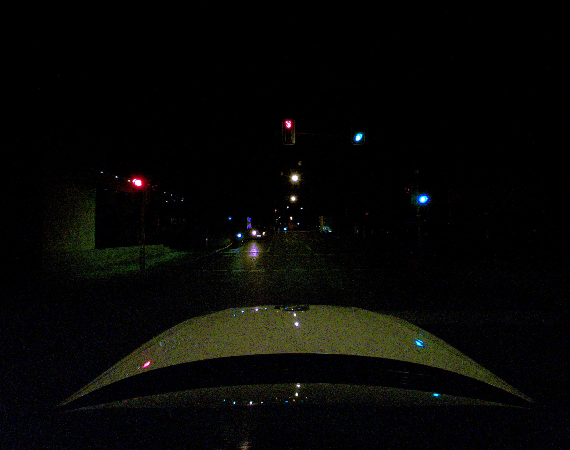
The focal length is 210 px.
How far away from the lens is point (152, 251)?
10.4 meters

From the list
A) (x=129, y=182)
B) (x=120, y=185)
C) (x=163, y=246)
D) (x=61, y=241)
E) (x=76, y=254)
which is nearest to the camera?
(x=61, y=241)

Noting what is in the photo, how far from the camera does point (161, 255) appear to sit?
1071cm

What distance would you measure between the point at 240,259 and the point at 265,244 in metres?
7.41

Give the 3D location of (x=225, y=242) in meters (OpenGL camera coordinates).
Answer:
(-4.64, -1.31, -15.54)

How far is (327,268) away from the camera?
7485 millimetres

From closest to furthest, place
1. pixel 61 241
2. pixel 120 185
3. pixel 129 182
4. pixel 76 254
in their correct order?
pixel 61 241 < pixel 76 254 < pixel 129 182 < pixel 120 185

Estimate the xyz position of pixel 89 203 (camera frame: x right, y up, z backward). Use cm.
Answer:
(-669, 69, -715)

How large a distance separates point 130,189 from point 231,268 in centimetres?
557

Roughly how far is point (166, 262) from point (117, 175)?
3822mm

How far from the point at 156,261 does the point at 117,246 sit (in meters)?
1.47

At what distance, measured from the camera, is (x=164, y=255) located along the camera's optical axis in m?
10.7

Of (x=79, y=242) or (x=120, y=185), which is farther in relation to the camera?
(x=120, y=185)

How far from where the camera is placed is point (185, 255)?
10.7m

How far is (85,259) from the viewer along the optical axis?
6975 millimetres

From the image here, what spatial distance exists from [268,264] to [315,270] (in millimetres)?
2126

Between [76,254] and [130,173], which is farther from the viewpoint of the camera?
[130,173]

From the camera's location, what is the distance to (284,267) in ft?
25.4

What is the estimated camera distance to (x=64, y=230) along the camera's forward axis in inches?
250

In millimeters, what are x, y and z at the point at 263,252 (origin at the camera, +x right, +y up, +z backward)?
(-1447, -1643, -12210)

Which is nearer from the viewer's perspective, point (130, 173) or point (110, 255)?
point (110, 255)

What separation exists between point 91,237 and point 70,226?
31.1 inches

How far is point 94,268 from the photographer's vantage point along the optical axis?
7.25 m
